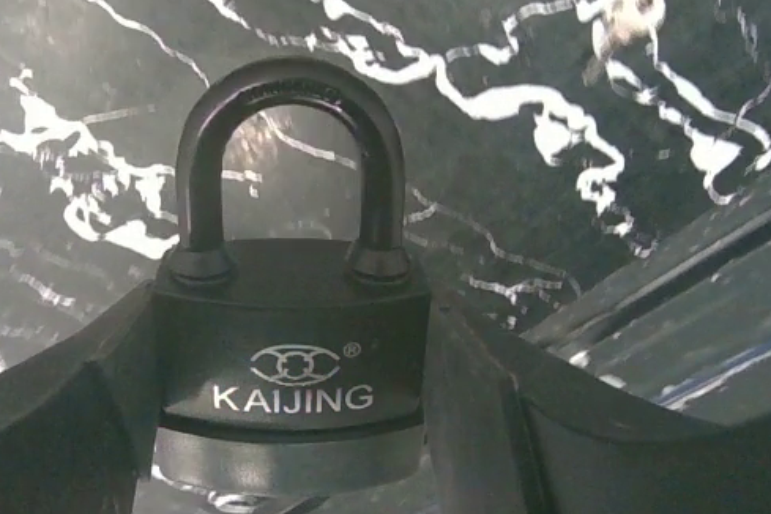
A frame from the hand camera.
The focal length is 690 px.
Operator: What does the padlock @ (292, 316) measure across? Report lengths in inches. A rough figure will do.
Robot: 2 inches
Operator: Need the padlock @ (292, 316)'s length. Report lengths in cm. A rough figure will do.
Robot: 9 centimeters
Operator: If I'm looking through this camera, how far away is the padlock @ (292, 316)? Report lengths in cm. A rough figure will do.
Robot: 12 centimeters
